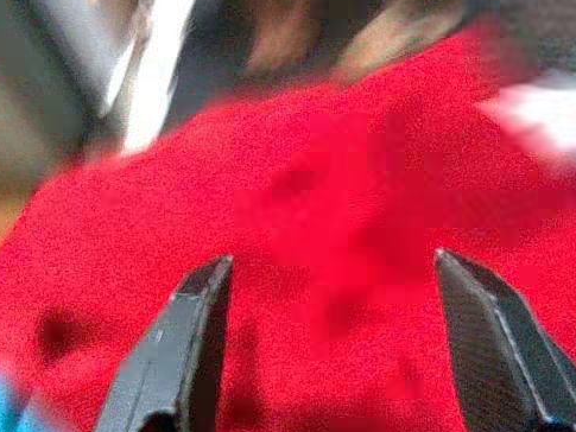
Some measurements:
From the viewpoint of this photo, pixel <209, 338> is 3.4 inches away.
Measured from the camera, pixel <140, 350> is 3.0 inches away.
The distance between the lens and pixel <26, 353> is 5.3 inches.
